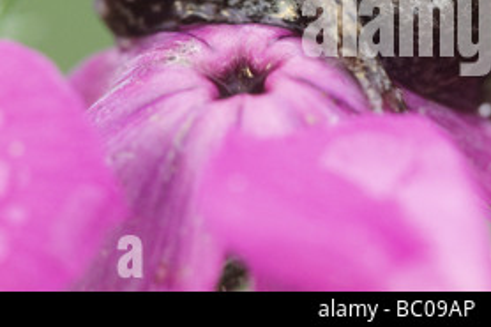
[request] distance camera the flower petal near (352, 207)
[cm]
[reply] 6.4 centimetres
